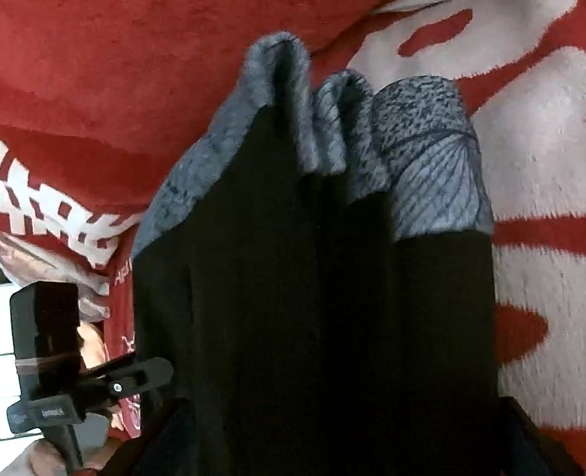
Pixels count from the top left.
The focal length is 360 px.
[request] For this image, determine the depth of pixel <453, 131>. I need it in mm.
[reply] 98 millimeters
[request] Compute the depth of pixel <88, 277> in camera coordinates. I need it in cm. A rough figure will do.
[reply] 71 centimeters
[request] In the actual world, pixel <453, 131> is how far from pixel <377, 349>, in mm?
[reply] 67 millimeters
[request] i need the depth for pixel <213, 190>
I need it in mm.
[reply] 147 millimeters
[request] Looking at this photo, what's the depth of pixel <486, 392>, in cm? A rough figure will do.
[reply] 8 centimeters
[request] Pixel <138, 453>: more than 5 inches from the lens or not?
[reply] no
